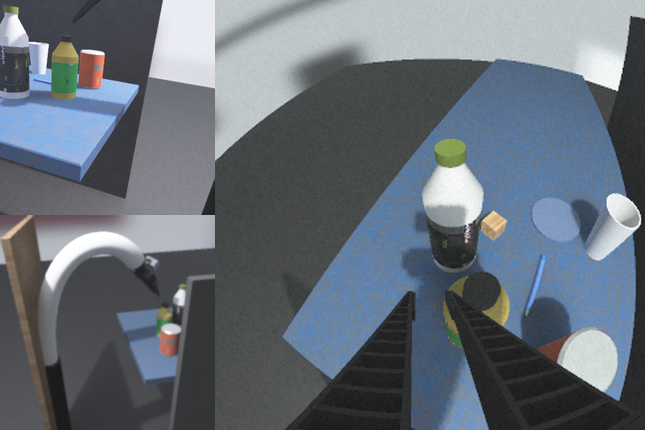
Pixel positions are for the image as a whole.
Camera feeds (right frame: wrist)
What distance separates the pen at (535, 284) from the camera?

0.30 meters

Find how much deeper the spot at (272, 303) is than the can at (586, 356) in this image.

0.93 meters

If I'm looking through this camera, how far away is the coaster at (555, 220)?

0.38 meters

